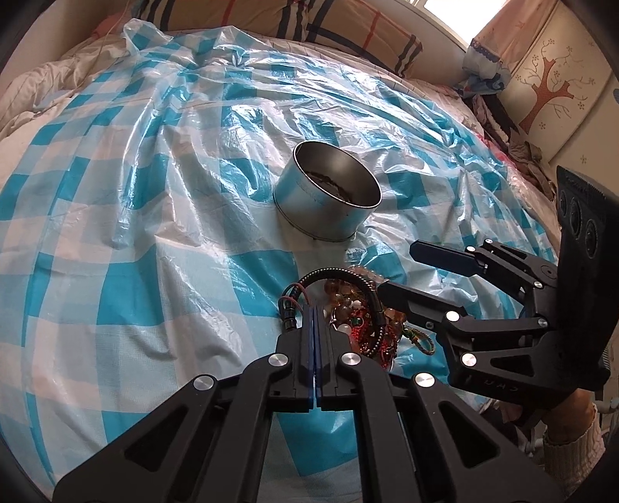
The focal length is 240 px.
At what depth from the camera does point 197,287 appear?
0.139 meters

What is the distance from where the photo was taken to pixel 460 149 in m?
0.570

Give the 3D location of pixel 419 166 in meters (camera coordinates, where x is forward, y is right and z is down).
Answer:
(0.339, 0.182, -0.138)

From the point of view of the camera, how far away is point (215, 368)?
0.112m

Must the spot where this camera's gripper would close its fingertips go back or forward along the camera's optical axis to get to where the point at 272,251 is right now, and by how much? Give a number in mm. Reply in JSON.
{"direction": "forward", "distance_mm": 60}

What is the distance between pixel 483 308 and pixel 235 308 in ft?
0.965

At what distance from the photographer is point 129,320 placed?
0.119 meters

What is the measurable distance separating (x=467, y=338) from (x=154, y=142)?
320 millimetres

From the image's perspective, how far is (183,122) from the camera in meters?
0.232

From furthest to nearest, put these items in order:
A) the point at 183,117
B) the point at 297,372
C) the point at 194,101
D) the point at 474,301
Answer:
the point at 194,101
the point at 183,117
the point at 474,301
the point at 297,372

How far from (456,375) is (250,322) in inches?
4.73

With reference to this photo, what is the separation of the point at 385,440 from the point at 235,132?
298mm

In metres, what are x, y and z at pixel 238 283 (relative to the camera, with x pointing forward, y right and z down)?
(0.166, -0.050, 0.023)

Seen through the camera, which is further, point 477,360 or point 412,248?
point 412,248

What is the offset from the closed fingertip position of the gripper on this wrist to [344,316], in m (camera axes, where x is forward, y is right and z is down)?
(0.045, 0.028, 0.014)

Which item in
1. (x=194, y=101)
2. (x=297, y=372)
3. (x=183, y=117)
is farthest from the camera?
(x=194, y=101)

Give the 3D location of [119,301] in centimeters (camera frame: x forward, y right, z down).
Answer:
(12.4, -13.0, 3.4)

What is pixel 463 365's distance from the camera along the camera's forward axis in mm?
79

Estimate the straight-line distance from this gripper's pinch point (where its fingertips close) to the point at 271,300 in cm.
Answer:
4.9

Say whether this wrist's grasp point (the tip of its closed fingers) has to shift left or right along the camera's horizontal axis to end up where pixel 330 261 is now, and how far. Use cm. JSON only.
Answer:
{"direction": "right", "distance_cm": 2.1}

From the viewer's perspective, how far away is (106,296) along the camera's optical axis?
0.399 ft

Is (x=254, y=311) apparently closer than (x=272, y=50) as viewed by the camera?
Yes

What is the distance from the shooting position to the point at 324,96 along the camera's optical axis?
0.414m

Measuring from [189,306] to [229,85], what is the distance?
0.372 m

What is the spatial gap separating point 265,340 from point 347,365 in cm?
7.4

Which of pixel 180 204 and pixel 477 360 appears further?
pixel 180 204

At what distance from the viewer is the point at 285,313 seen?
0.158 metres
